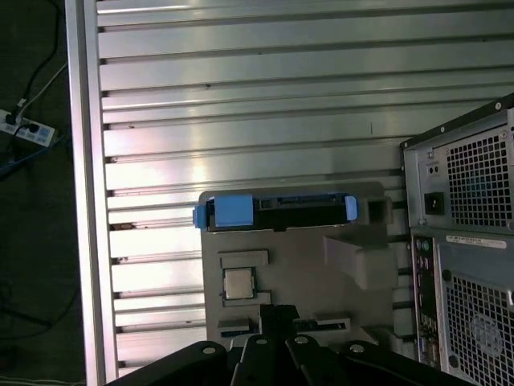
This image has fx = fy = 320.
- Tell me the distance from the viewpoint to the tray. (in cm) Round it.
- 37 cm
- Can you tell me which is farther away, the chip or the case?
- the chip
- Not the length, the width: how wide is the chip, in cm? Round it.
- 3 cm
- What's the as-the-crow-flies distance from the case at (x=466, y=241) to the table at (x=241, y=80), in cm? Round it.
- 29 cm
